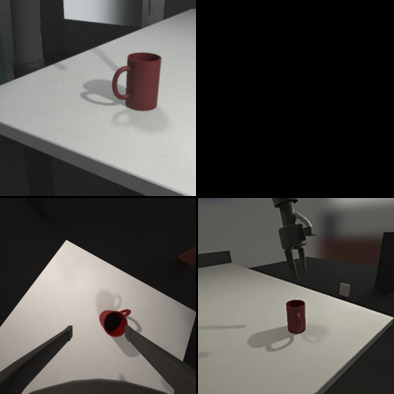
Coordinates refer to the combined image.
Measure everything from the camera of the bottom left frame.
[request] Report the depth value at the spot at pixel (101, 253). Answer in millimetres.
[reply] The camera is 1217 millimetres from the spot at pixel (101, 253).
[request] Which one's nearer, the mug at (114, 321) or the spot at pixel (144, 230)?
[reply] The closer one is the mug at (114, 321).
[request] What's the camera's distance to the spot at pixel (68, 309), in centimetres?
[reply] Around 29.5 centimetres.
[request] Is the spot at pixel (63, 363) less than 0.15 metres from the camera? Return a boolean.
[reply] false
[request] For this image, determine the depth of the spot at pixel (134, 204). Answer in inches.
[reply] Around 56.4 inches.
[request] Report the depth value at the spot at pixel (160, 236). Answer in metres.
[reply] 1.363 metres from the camera.
